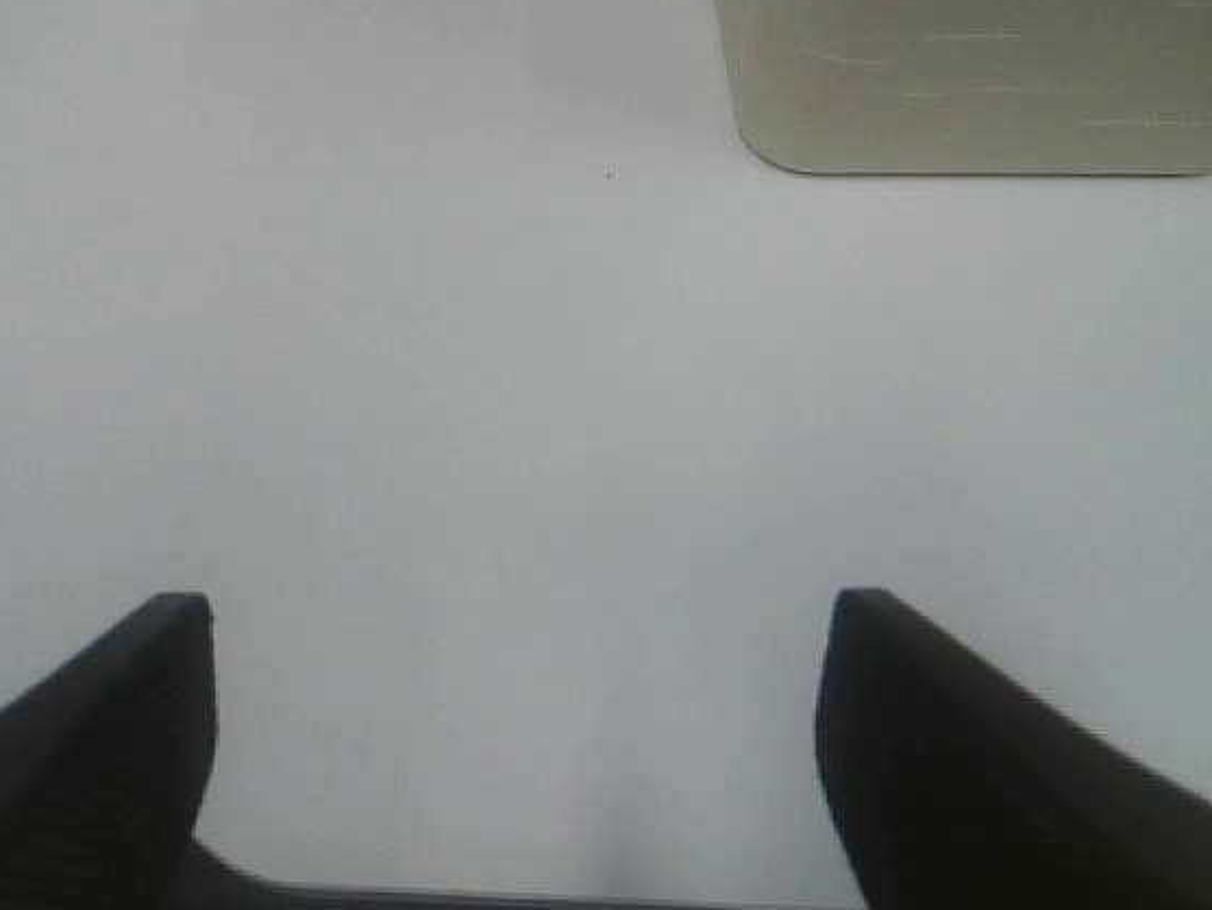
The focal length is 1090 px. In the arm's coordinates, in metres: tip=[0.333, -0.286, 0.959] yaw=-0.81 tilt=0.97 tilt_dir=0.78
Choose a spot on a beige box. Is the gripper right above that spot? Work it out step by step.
Beige box: at (951, 33)
Where the gripper would land: below the image
Error right in the image ≈ 0.155 m
Error up in the image ≈ 0.278 m
Image right, in the arm's axes = (cos(yaw), sin(yaw)) = (cos(-0.81), sin(-0.81)) = (0.689, -0.724)
Image up, in the arm's axes = (-sin(yaw), cos(yaw)) = (0.724, 0.689)
Move = error right * image right + error up * image up = 0.155 * (0.689, -0.724) + 0.278 * (0.724, 0.689) = (0.308, 0.079) m
Goal = tip + move = (0.333, -0.286) + (0.308, 0.079) = (0.641, -0.207) m
Length of the move = sqrt(0.308^2 + 0.079^2) = 0.318 m
Lined up (within 0.02 m)? 0.318 >= 0.02, so no
